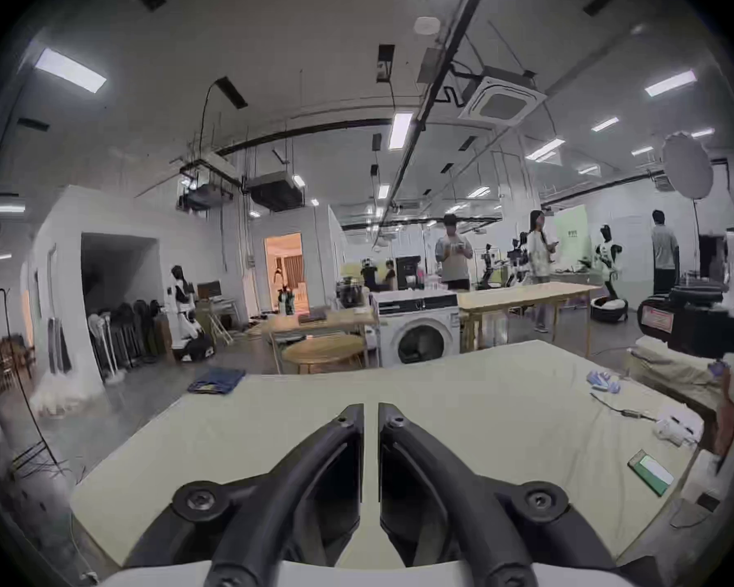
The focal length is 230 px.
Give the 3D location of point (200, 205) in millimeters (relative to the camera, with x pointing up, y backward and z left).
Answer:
(2310, -4741, 4246)

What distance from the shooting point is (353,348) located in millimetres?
1933

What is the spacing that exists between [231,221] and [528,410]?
6848mm

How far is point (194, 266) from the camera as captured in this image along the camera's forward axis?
15.140 ft

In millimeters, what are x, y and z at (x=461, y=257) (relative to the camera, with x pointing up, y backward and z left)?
(474, -2865, -1222)

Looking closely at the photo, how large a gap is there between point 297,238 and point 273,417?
6388mm

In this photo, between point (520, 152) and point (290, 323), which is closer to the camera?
point (290, 323)

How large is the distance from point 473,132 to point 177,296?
875.8 centimetres

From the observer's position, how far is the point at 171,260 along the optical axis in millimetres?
3876

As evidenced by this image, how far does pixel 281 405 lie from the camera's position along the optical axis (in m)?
0.829

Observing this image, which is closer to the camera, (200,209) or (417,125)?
(417,125)

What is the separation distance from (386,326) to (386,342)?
4.54 inches

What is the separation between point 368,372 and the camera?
112.6cm

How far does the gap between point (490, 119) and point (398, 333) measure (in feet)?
11.739

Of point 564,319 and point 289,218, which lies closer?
point 564,319

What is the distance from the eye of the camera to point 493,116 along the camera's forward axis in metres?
2.533

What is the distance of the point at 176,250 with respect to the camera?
403.7 centimetres

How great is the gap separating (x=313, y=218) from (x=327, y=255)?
1142 mm

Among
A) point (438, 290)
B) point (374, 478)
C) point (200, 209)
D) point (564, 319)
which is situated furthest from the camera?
point (200, 209)

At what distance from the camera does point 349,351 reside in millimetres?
1850

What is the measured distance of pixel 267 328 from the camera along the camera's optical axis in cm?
165.2

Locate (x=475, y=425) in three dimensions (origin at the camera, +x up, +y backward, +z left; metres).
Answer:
(-0.403, -0.595, -0.336)

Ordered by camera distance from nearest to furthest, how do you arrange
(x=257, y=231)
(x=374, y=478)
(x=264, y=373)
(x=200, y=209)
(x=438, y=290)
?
(x=374, y=478) → (x=438, y=290) → (x=264, y=373) → (x=200, y=209) → (x=257, y=231)
